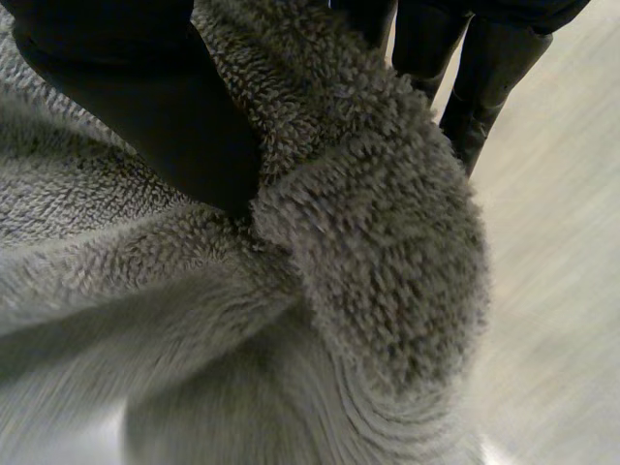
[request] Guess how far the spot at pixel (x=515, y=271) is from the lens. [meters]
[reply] The camera is 0.494 meters from the spot at pixel (x=515, y=271).
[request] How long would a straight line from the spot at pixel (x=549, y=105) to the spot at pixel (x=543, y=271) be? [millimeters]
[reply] They're about 211 millimeters apart.
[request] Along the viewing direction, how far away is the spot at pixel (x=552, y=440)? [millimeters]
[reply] Approximately 477 millimeters.
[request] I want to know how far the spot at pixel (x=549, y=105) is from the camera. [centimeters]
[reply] The depth is 47.8 centimeters.
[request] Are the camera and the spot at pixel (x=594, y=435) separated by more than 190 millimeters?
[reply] Yes.
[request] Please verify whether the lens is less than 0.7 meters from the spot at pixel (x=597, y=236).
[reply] Yes.
